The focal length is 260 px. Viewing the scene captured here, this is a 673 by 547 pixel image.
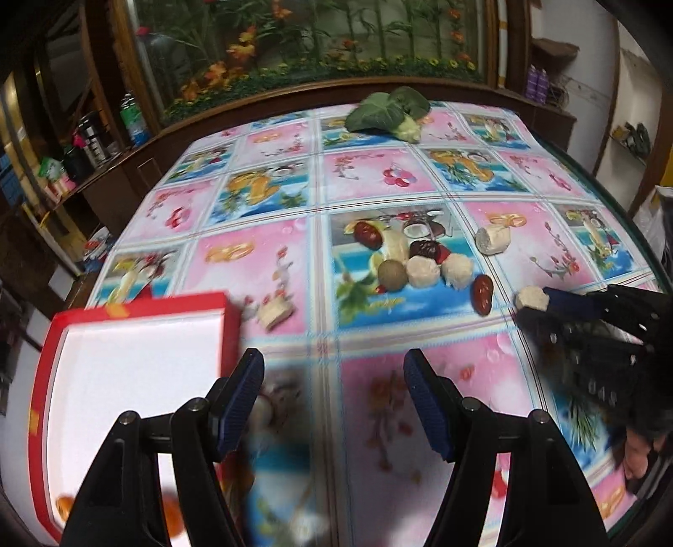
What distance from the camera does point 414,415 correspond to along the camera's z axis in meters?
0.13

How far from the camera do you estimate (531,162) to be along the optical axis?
0.950 feet

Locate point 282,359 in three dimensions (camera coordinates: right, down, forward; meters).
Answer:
(-0.033, 0.048, 0.157)

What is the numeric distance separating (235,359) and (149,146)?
1301 mm

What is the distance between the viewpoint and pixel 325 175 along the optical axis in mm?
286

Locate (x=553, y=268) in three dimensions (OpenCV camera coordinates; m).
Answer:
(0.196, -0.014, 0.170)

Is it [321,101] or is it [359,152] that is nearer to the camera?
[359,152]

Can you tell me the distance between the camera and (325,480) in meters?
0.11

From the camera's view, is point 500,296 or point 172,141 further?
point 172,141

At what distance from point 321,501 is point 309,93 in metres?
1.20

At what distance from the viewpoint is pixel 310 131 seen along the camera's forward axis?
0.38m

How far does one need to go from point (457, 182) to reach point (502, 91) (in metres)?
1.22

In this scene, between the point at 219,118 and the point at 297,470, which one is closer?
the point at 297,470

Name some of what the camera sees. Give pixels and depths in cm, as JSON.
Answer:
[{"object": "red box", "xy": [139, 304], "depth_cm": 16.1}]

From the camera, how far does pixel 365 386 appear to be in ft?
0.46

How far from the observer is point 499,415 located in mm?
65

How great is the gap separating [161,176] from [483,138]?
1.35 metres

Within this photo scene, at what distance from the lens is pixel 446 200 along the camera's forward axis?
0.771 ft
